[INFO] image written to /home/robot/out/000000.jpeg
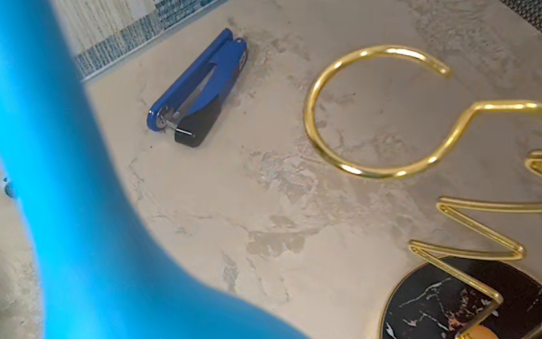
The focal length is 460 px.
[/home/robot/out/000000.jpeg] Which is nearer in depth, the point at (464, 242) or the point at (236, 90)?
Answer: That's the point at (464, 242).
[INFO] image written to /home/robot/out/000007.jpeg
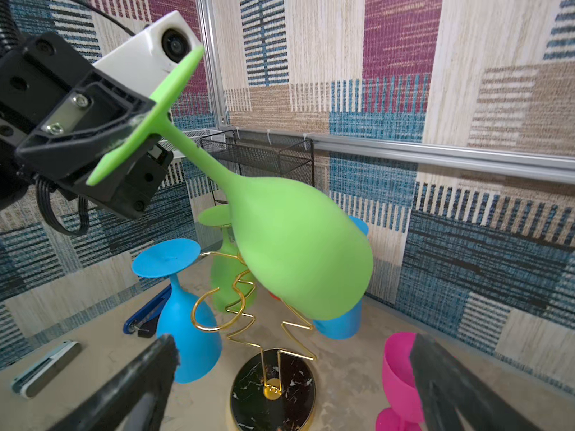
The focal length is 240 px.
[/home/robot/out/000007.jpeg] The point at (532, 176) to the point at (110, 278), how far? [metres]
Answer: Estimated: 0.969 m.
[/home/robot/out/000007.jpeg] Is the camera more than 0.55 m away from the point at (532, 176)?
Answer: No
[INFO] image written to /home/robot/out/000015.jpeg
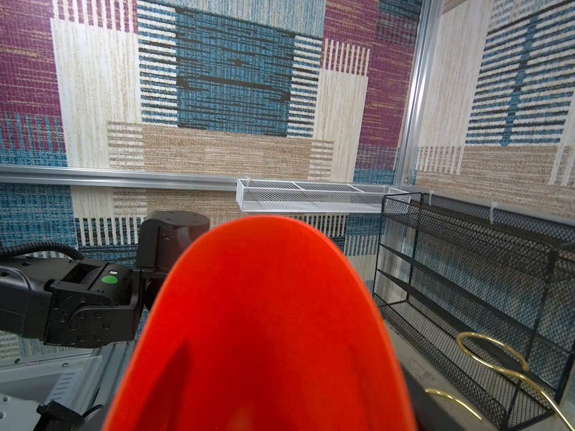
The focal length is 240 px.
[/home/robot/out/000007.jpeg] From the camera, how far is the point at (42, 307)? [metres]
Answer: Close to 0.619 m.
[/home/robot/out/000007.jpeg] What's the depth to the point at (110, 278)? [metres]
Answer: 0.717 m, roughly.
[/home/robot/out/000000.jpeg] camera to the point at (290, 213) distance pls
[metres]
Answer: I'd estimate 0.480 m.
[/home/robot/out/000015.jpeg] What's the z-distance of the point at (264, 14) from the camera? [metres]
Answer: That's 0.521 m.
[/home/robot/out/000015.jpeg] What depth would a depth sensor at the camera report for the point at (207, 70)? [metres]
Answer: It's 0.507 m away.
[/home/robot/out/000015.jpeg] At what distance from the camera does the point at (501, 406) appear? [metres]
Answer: The camera is 0.470 m from the point at (501, 406).
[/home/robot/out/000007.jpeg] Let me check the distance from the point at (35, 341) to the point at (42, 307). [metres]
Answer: About 0.081 m apart.
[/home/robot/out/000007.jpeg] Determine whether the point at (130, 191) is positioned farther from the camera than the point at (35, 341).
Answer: No
